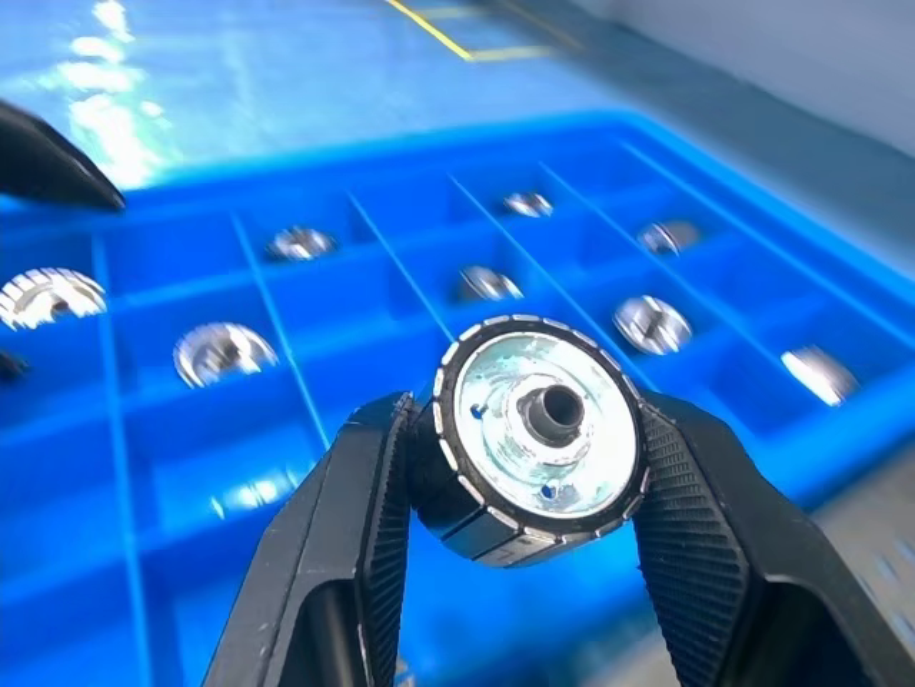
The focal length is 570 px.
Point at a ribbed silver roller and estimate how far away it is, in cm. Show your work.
Location: (529, 468)
Opposite edges: (511, 317), (537, 562)
Size in pixels = √((537 − 511)² + (562 − 317)²) = 246 px
Real size ≈ 3.9 cm
Distance from the camera = focal length × real size / size in pixels = 570 × 3.9 / 246 = 9.0 cm
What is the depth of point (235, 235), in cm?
24.2
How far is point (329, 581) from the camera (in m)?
0.06
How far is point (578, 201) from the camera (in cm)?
26.9
